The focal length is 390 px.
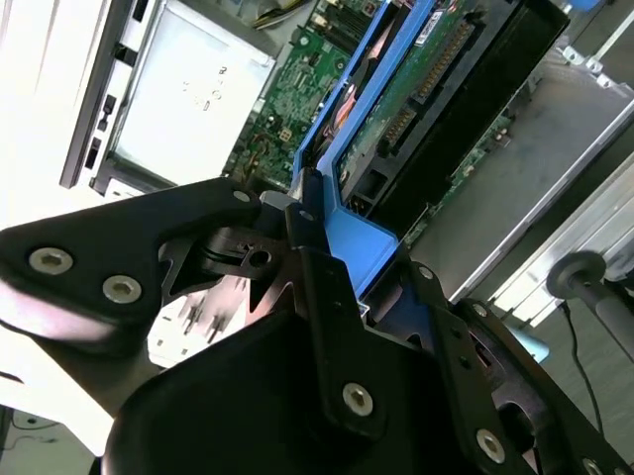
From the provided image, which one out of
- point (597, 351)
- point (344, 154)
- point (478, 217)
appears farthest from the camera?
point (597, 351)

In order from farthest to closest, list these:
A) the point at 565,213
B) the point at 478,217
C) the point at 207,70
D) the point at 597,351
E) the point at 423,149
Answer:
the point at 597,351, the point at 478,217, the point at 565,213, the point at 207,70, the point at 423,149

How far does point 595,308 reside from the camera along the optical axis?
50.7 centimetres

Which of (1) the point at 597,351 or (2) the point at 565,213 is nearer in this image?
(2) the point at 565,213

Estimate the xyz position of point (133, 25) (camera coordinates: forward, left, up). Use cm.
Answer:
(24.2, 11.4, 13.1)

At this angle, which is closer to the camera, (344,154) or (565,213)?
(344,154)

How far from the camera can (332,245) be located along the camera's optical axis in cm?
13.2

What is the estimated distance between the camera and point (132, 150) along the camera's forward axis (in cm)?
29.1

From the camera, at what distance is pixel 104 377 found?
6.5 cm

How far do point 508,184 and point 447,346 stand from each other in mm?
353

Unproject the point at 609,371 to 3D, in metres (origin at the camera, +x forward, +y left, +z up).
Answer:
(1.932, -1.463, -0.681)

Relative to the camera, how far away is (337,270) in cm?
9.6

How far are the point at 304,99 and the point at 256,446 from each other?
1.300 feet

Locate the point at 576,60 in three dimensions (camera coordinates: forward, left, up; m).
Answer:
(0.272, -0.182, 0.123)

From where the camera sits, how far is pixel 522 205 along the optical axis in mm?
354

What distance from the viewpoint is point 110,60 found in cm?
25.0

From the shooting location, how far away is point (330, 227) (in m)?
0.13

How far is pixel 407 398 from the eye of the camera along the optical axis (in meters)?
0.08

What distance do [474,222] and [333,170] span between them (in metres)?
0.30

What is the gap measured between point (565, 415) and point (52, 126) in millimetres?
519

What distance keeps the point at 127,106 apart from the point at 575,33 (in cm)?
43.3

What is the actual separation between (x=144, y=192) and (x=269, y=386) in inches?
10.46
